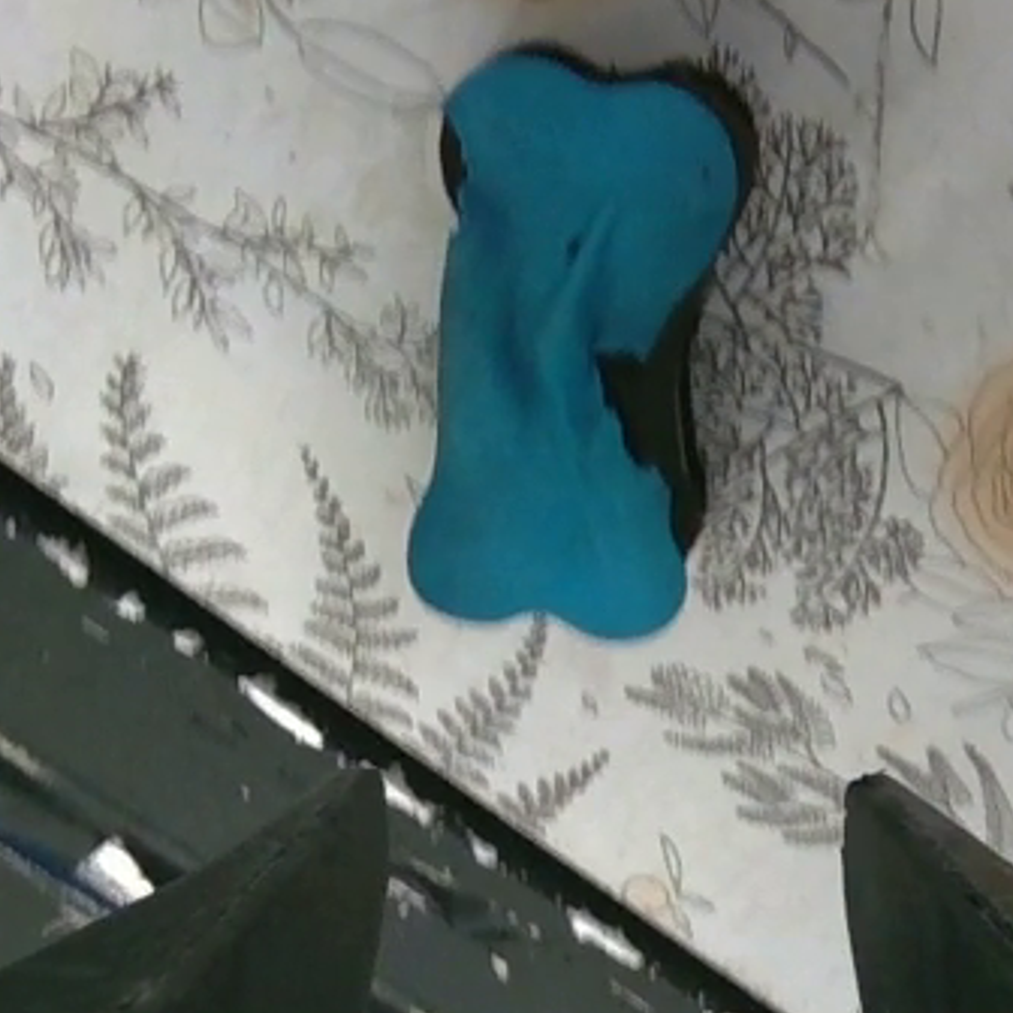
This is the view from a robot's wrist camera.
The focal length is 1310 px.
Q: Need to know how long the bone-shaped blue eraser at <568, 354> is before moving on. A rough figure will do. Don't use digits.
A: sixty-nine millimetres
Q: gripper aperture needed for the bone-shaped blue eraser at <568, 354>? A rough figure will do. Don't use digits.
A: thirty-one millimetres
